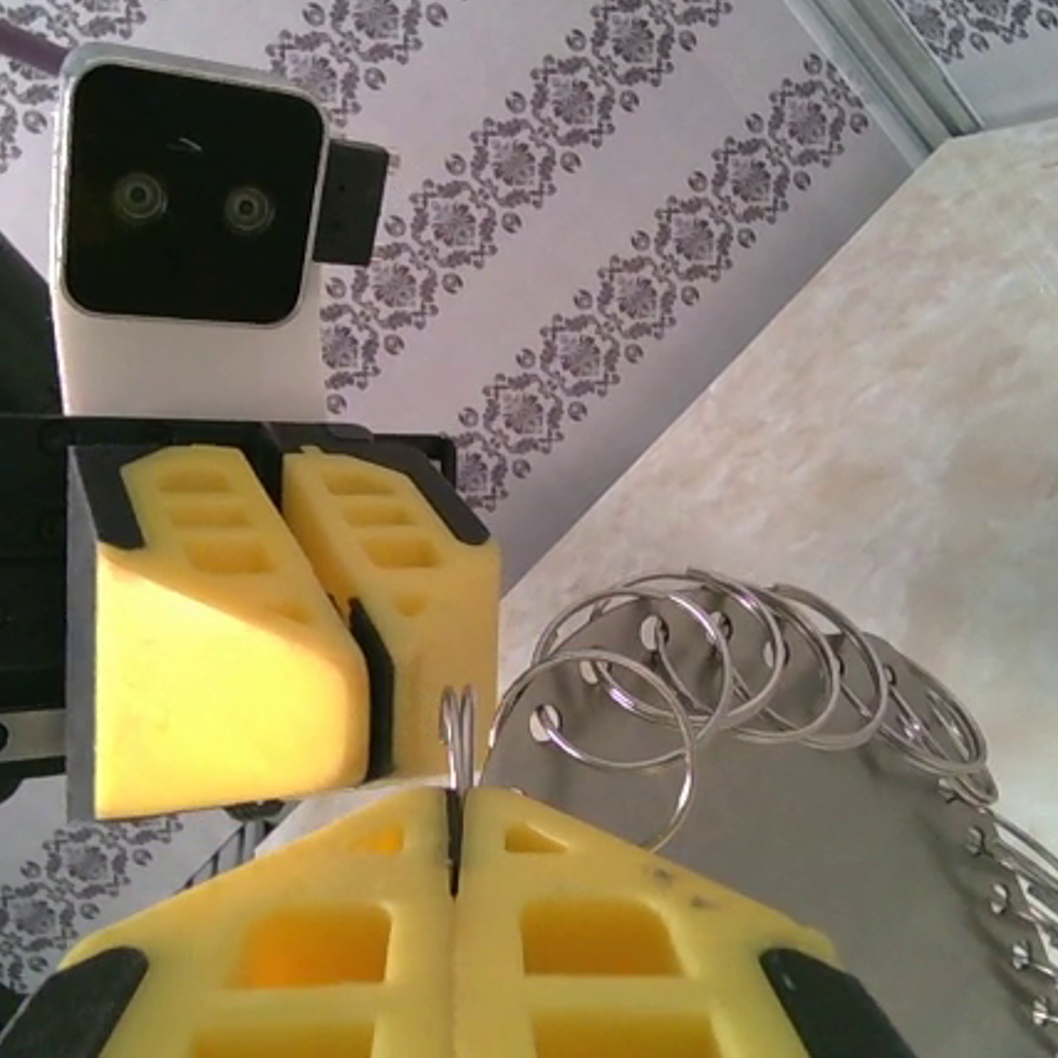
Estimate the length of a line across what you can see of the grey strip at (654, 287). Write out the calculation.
True span ≈ 6.2 cm
Edge pixels: (622, 256), (680, 313)
Span in pixels = √((680 − 622)² + (313 − 256)²) = 81 px
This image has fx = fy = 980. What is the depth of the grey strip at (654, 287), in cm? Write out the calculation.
Distance from the camera = focal length × true span ÷ span in pixels = 980 × 6.2 ÷ 81 = 75.0 cm
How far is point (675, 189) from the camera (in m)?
0.709
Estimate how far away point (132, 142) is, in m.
0.158
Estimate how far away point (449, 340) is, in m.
0.705
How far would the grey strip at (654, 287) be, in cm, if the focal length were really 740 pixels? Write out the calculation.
Distance from the camera = focal length × true span ÷ span in pixels = 740 × 6.2 ÷ 81 = 56.6 cm
